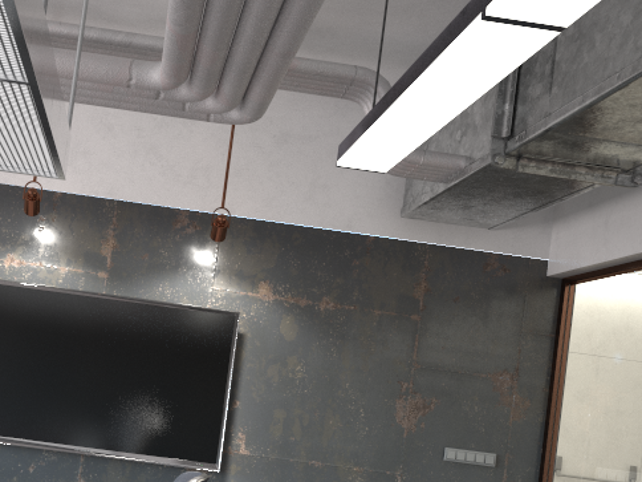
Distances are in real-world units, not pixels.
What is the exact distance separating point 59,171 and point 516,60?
2.29 m

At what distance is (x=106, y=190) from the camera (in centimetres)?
707

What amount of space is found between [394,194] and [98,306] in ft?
6.37

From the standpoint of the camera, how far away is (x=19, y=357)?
266 inches

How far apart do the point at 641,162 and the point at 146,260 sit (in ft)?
9.95

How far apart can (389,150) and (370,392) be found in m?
2.93

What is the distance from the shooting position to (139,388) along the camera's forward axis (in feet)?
22.5

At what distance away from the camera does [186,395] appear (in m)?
6.88

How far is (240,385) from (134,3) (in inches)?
93.9

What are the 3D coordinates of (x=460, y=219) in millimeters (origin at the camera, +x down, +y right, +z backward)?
(-120, 827, -7206)

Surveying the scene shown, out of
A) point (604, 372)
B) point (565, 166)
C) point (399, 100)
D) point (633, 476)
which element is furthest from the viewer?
point (604, 372)

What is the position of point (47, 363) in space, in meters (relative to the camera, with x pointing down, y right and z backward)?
(0.71, -1.61, -6.77)

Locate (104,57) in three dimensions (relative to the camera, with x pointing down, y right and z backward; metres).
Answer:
(-0.84, -0.99, -5.38)

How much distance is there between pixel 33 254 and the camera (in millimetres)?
6957

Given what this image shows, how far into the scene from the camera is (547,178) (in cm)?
581

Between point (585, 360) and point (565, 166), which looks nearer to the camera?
point (565, 166)

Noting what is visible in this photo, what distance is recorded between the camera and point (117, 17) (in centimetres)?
624

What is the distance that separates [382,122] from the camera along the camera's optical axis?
414cm

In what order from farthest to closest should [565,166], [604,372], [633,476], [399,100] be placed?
[604,372] → [633,476] → [565,166] → [399,100]

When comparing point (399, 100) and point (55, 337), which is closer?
point (399, 100)

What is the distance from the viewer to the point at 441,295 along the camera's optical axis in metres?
7.34

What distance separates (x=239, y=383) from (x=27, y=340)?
4.27ft

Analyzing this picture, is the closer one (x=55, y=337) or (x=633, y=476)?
(x=633, y=476)
